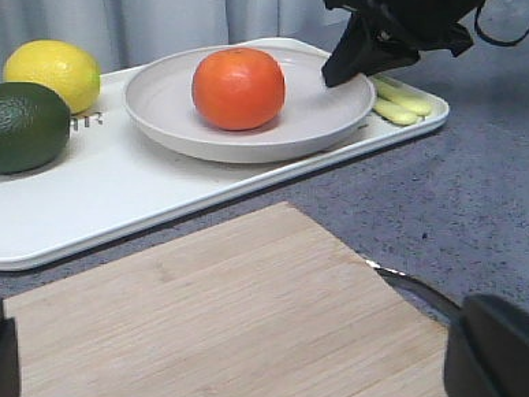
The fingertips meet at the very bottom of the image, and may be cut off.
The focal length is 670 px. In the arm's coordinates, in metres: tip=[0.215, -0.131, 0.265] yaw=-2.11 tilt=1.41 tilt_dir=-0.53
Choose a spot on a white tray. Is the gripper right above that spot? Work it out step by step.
White tray: at (115, 184)
Going straight down, the gripper lands: below the image
Error right in the image ~ -0.081 m
Error up in the image ~ 0.329 m
Image right, in the arm's axes = (cos(yaw), sin(yaw)) = (cos(-2.11), sin(-2.11)) = (-0.513, -0.858)
Image up, in the arm's axes = (-sin(yaw), cos(yaw)) = (0.858, -0.513)
Move = error right * image right + error up * image up = -0.081 * (-0.513, -0.858) + 0.329 * (0.858, -0.513) = (0.324, -0.099) m
Goal = tip + move = (0.215, -0.131) + (0.324, -0.099) = (0.539, -0.230) m
Length of the move = sqrt(0.324**2 + (-0.099)**2) = 0.339 m
Lined up (within 0.02 m)? 0.339 >= 0.02, so no
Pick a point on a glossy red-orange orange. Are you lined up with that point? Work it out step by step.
Glossy red-orange orange: at (239, 78)
Going straight down, the gripper lands: below the image
Error right in the image ~ 0.007 m
Error up in the image ~ 0.375 m
Image right, in the arm's axes = (cos(yaw), sin(yaw)) = (cos(-2.11), sin(-2.11)) = (-0.513, -0.858)
Image up, in the arm's axes = (-sin(yaw), cos(yaw)) = (0.858, -0.513)
Move = error right * image right + error up * image up = 0.007 * (-0.513, -0.858) + 0.375 * (0.858, -0.513) = (0.318, -0.198) m
Goal = tip + move = (0.215, -0.131) + (0.318, -0.198) = (0.533, -0.329) m
Length of the move = sqrt(0.318**2 + (-0.198)**2) = 0.375 m
Lined up (within 0.02 m)? 0.375 >= 0.02, so no
